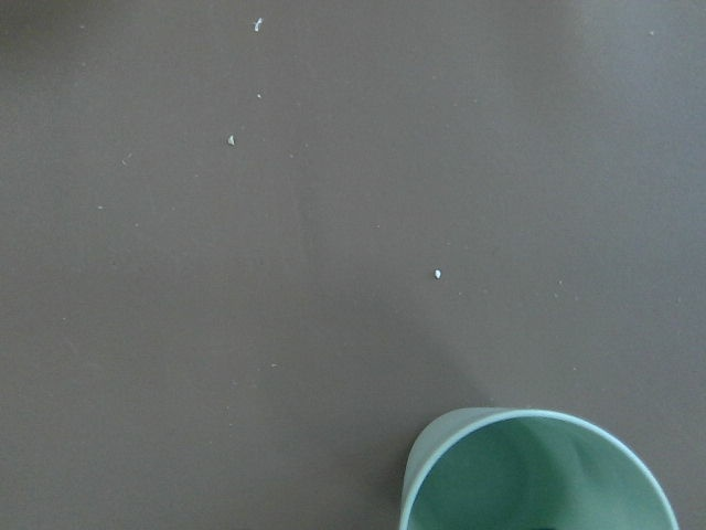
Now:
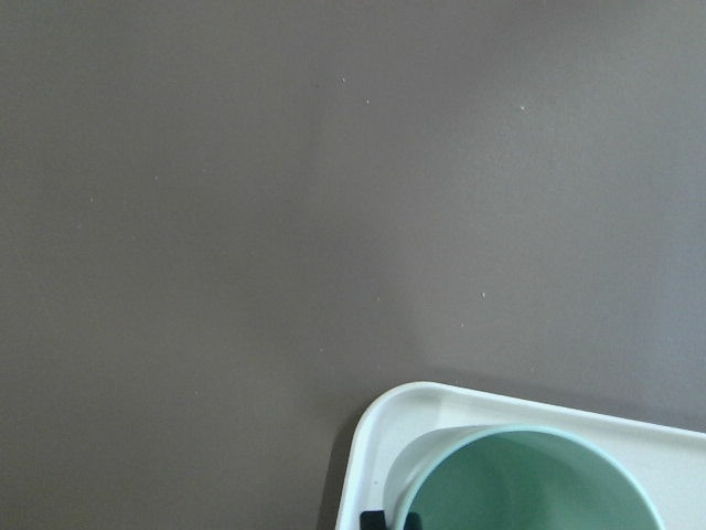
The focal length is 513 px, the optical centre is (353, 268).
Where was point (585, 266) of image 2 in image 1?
out of view
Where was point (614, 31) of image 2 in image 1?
out of view
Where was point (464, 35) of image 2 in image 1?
out of view
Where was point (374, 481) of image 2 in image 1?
out of view
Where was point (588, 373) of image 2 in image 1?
out of view
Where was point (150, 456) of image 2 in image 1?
out of view
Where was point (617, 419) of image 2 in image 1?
out of view
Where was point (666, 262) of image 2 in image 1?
out of view
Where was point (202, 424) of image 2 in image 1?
out of view
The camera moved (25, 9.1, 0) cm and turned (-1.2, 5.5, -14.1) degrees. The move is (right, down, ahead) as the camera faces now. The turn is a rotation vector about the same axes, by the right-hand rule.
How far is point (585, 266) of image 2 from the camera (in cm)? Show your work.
Match in image 1: out of view, so can't triangulate
Depth ≈ 26.8 cm
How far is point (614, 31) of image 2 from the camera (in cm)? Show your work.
Match in image 1: out of view, so can't triangulate
Depth ≈ 28.5 cm
